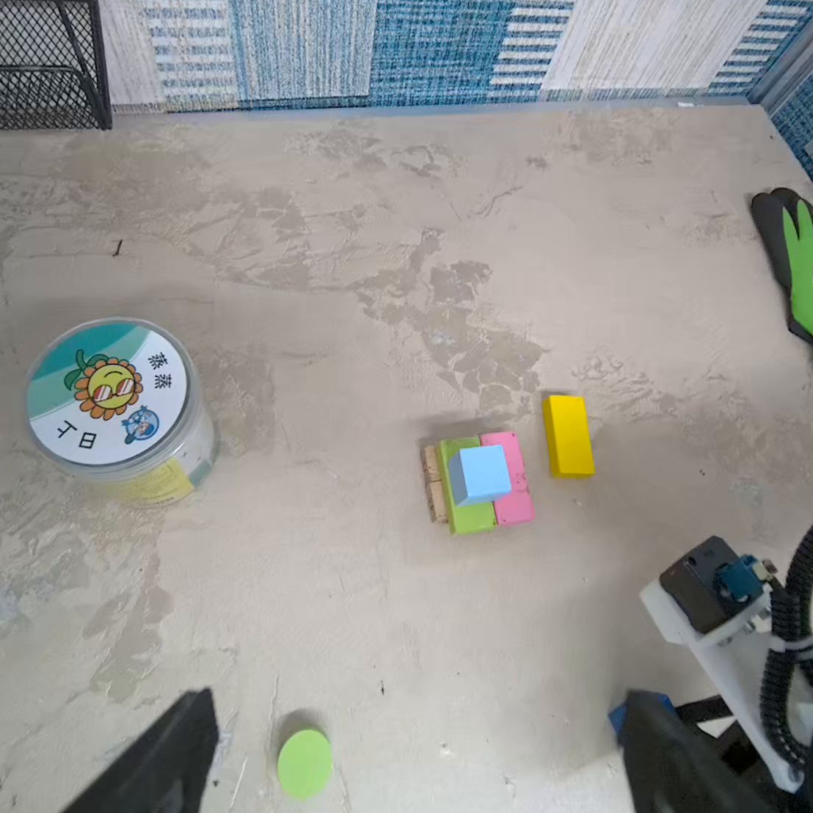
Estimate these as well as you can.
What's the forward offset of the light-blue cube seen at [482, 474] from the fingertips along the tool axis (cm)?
19.6 centimetres.
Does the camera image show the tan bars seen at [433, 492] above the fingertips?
Yes.
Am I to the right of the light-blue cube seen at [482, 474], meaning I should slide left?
No.
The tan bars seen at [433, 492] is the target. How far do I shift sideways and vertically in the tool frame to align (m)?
Right by 0.013 metres; down by 0.128 metres.
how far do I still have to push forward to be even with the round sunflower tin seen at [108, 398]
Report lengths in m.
0.169 metres.
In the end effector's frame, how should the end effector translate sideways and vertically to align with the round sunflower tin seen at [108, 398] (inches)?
Left by 6.2 inches; down by 1.2 inches.
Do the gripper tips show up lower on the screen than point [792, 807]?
No.
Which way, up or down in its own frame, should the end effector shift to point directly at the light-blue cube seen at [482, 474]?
Down.
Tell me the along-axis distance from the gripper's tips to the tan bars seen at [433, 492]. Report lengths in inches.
8.7 inches.
